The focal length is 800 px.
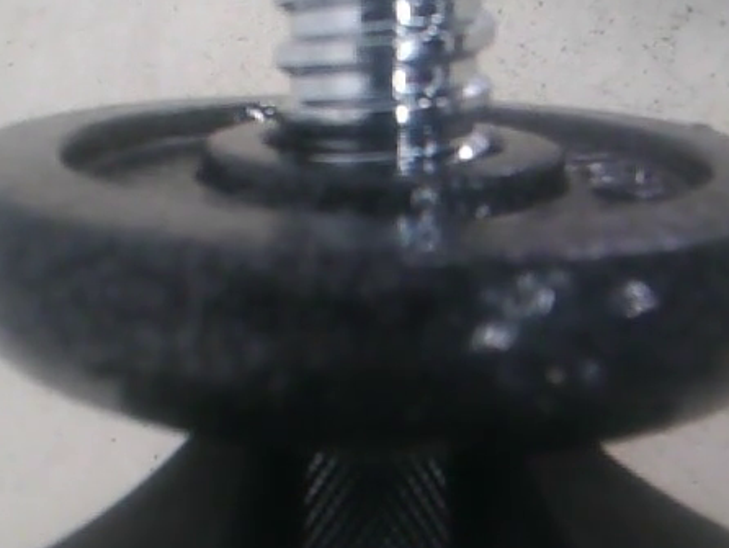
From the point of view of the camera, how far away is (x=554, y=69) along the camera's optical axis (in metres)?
0.192

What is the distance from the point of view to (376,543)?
97 mm

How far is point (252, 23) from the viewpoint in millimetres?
243

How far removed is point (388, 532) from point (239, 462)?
20mm

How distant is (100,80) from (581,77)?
0.534ft

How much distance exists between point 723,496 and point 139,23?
0.720ft

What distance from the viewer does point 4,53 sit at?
29.6cm

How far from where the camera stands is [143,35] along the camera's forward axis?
265 mm

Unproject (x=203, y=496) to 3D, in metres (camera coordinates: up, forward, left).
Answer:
(-0.022, 0.082, 0.016)

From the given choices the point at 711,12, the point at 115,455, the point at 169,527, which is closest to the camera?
the point at 169,527

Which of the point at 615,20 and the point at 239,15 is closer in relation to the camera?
the point at 615,20

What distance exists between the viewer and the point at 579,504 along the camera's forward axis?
7.8cm

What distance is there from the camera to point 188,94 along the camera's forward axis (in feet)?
0.819

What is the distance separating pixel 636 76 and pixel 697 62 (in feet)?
0.042

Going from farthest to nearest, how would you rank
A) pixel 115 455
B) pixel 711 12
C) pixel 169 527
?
pixel 115 455, pixel 711 12, pixel 169 527

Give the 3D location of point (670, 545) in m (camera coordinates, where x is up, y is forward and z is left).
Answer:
(-0.023, 0.070, -0.026)

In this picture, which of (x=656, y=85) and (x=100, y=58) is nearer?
(x=656, y=85)

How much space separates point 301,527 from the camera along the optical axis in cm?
9.9

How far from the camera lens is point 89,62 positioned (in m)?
0.274

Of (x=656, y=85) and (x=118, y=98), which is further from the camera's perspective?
(x=118, y=98)

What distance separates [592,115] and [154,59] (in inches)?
5.75

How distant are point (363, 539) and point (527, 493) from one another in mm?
23

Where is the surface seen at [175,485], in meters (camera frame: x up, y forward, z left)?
(-0.022, 0.085, 0.020)
